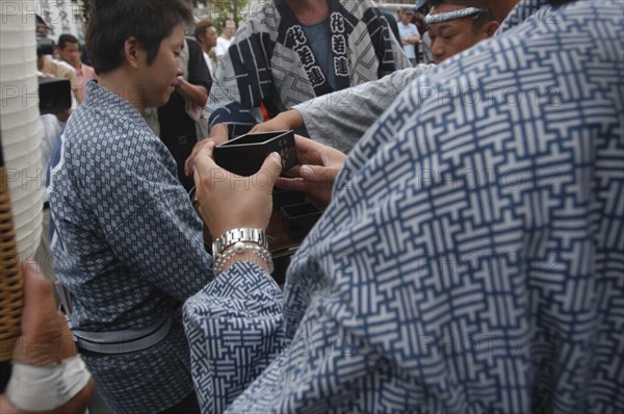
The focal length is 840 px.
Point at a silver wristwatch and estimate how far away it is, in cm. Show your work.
Position in the image: (239, 237)
Edges: (212, 243), (265, 234)
Apparent size = √((265 - 212)² + (243 - 234)²) = 54 px
True size ≈ 5.9 cm
Depth = focal length × true size / apparent size = 840 × 5.9 / 54 = 91.8 cm
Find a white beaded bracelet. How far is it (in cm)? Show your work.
Position in the image: (240, 251)
Edges: (215, 257), (269, 253)
Apparent size = √((269 - 215)² + (257 - 253)²) = 54 px
True size ≈ 5.9 cm
Depth = focal length × true size / apparent size = 840 × 5.9 / 54 = 91.8 cm
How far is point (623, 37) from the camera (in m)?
0.661
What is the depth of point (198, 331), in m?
0.827
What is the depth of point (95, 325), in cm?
134.5
